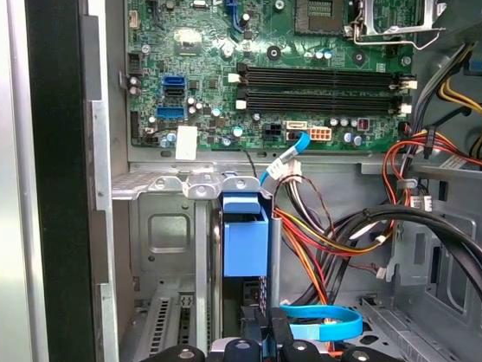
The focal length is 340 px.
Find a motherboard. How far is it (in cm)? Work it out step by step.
Location: (250, 61)
Endpoints: (127, 64), (410, 64)
Span in pixels = 410 - 127 = 283 px
Actual span: about 24.1 cm
Depth = focal length * actual span / span in pixels = 340 * 24.1 / 283 = 29.0 cm
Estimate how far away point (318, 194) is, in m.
0.32
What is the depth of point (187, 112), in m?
0.28
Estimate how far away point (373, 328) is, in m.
0.29
